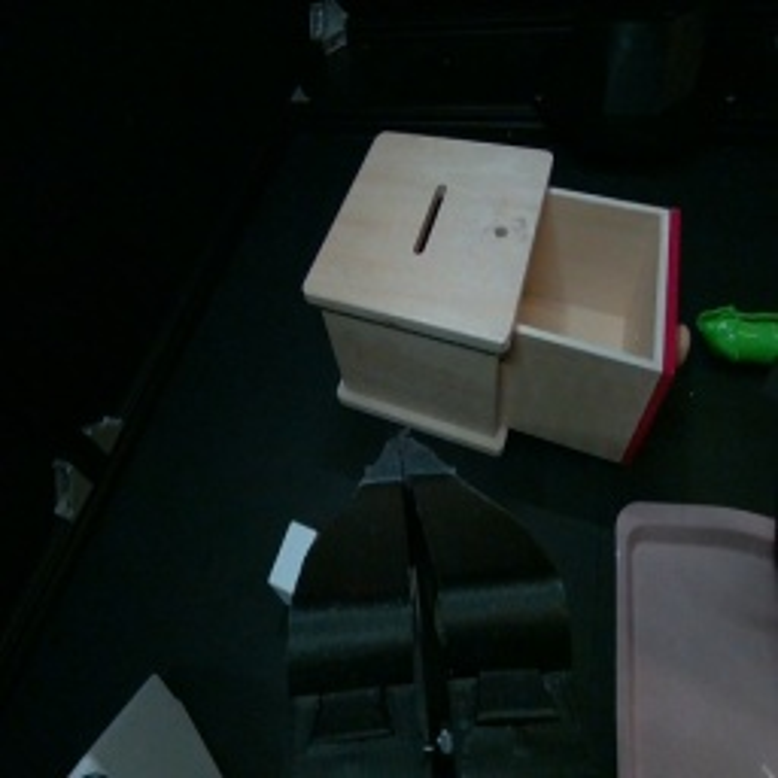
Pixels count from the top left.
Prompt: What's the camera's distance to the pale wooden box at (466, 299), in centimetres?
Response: 31.1

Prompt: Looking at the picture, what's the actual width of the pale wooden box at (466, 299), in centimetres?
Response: 23.8

